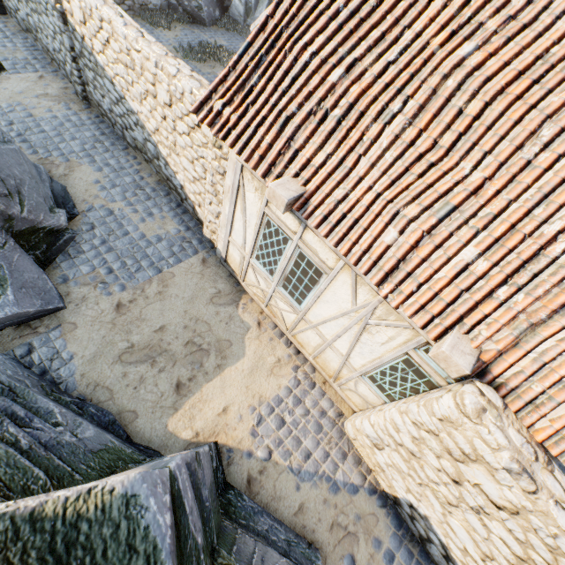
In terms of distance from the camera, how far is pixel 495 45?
10.9ft

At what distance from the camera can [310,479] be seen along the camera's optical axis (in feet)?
16.1

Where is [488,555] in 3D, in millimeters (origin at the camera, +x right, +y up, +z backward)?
(2678, -3550, -3670)

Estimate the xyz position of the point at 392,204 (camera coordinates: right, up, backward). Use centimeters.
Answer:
(142, 101, -365)

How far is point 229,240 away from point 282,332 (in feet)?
7.53

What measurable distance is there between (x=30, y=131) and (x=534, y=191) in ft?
34.7

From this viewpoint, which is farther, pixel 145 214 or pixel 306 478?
pixel 145 214

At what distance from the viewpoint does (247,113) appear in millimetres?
4285

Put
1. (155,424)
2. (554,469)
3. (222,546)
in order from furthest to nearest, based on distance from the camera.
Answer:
(155,424) → (222,546) → (554,469)

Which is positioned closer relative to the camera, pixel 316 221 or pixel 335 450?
pixel 316 221

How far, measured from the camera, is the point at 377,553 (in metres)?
4.63

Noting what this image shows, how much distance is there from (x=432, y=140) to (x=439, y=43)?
1.20 meters

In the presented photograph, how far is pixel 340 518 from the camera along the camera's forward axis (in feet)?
15.6

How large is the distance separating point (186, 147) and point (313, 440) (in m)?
6.33

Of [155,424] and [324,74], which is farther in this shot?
[155,424]

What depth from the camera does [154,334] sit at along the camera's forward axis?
548 centimetres

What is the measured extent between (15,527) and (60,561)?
420 mm

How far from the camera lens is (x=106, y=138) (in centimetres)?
788

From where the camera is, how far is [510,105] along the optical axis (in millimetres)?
3277

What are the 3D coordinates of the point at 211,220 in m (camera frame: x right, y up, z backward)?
(-1.61, 1.41, -6.39)

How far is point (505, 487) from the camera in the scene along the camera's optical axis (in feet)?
10.1

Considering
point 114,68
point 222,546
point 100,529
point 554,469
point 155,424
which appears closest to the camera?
point 100,529

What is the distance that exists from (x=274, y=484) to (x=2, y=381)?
4307 mm
